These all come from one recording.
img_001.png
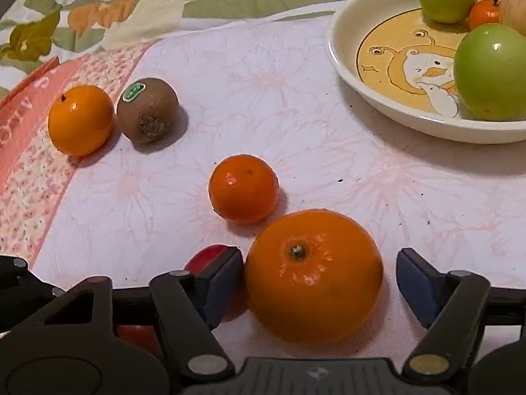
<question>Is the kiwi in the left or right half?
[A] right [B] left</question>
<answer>B</answer>
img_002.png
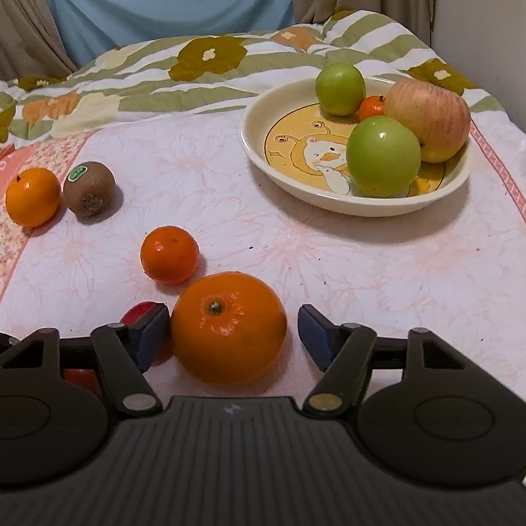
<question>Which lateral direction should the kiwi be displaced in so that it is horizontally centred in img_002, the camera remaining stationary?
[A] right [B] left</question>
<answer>A</answer>
